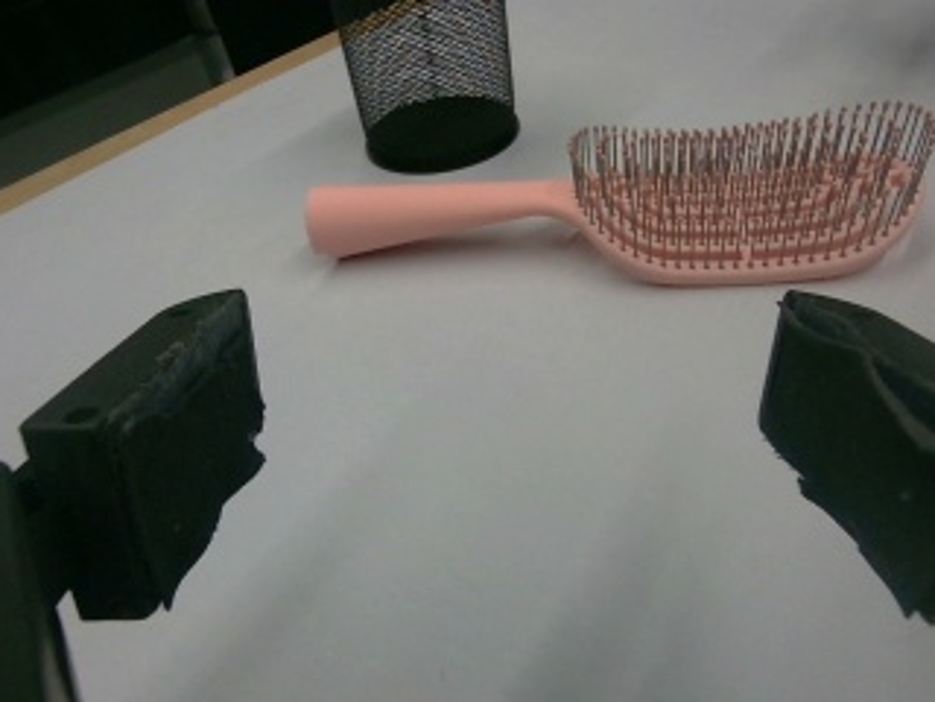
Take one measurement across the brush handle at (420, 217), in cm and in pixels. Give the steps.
Physical span: about 10.5 cm
Opposite edges: (307, 223), (573, 210)
Apparent span = sqrt((573 - 307)^2 + (223 - 210)^2) = 266 px
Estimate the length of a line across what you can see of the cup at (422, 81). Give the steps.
Physical span: about 7.6 cm
Opposite edges: (356, 89), (509, 72)
Apparent span = sqrt((509 - 356)^2 + (89 - 72)^2) = 154 px
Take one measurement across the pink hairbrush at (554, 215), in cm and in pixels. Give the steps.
Physical span: about 22.0 cm
Opposite edges: (311, 236), (922, 184)
Apparent span = sqrt((922 - 311)^2 + (236 - 184)^2) = 613 px
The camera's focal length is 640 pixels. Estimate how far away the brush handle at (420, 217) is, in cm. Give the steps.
Distance = focal length * physical span / apparent span = 640 * 10.5 / 266 = 25.3 cm
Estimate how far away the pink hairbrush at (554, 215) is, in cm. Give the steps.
Distance = focal length * physical span / apparent span = 640 * 22.0 / 613 = 23.0 cm
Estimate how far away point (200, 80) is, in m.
1.714
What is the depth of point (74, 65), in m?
1.516
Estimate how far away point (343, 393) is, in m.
0.212
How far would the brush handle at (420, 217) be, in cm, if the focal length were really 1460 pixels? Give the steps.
Distance = focal length * physical span / apparent span = 1460 * 10.5 / 266 = 57.6 cm
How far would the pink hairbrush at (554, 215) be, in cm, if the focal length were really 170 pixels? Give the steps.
Distance = focal length * physical span / apparent span = 170 * 22.0 / 613 = 6.1 cm
